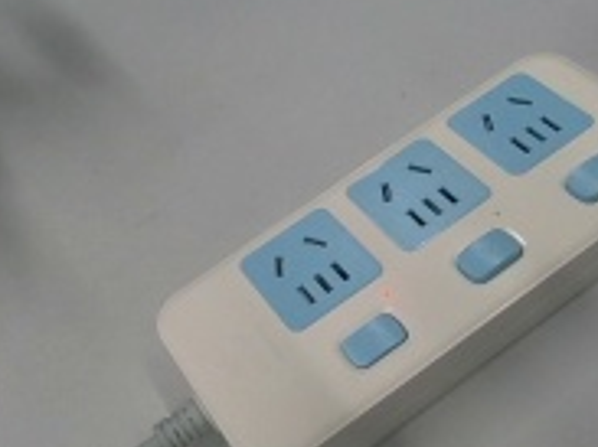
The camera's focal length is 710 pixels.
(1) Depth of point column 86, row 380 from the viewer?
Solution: 247 mm.
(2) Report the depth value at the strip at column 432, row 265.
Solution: 212 mm.
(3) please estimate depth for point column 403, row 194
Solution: 230 mm.
